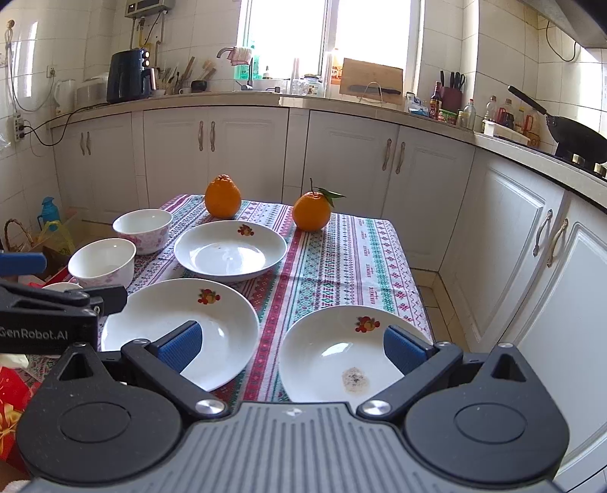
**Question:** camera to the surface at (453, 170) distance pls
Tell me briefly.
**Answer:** The surface at (453, 170) sits 1083 mm from the camera.

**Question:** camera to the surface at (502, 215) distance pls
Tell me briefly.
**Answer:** The surface at (502, 215) sits 795 mm from the camera.

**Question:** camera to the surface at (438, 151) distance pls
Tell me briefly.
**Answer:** The surface at (438, 151) sits 1054 mm from the camera.

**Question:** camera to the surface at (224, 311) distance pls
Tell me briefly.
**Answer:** The surface at (224, 311) sits 344 mm from the camera.

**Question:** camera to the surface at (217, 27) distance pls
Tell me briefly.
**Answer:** The surface at (217, 27) sits 1273 mm from the camera.

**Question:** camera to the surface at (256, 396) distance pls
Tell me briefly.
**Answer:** The surface at (256, 396) sits 260 mm from the camera.

